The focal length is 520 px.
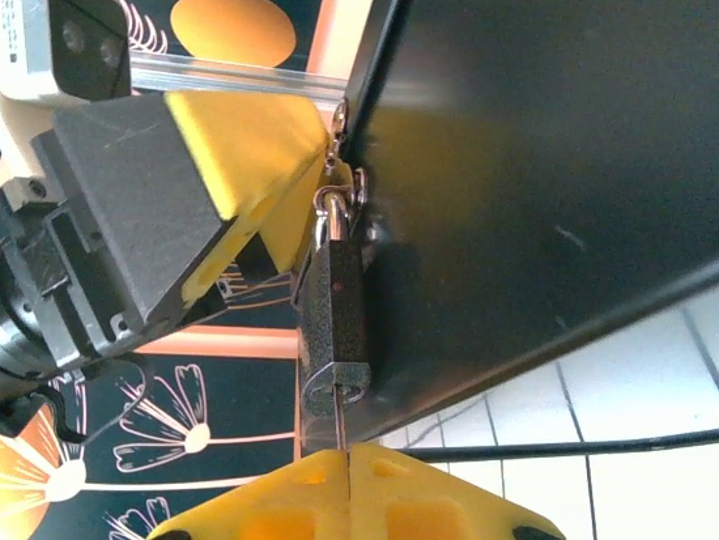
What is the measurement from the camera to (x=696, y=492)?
23.0 cm

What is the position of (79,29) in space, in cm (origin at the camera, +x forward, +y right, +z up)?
(17.8, -9.8, 8.4)

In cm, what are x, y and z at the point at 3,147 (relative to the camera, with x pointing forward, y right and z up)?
(16.7, -11.9, 4.1)

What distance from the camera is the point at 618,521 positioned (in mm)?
272

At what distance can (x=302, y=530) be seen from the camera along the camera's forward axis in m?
0.07

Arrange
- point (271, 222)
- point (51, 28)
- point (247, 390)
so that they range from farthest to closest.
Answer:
point (247, 390) → point (271, 222) → point (51, 28)

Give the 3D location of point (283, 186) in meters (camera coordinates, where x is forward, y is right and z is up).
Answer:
(0.135, -0.020, 0.022)

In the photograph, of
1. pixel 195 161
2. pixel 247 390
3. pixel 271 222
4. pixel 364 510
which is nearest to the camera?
pixel 364 510

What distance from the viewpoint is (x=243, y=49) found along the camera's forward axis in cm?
78.7

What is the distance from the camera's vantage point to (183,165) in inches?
4.86

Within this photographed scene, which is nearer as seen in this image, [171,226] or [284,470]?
[284,470]

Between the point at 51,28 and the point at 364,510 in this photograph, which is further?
the point at 51,28

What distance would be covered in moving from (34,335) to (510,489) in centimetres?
33.0

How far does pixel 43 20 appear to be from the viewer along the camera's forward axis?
0.17 metres

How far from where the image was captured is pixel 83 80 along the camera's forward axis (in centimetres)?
17.9

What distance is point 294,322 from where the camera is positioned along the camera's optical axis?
2.500 ft

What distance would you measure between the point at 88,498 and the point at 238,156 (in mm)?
684

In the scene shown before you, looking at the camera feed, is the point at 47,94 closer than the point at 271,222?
Yes

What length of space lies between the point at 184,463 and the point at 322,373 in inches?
26.09

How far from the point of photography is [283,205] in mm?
210

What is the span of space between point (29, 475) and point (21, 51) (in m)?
0.65

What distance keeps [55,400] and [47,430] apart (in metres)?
0.50
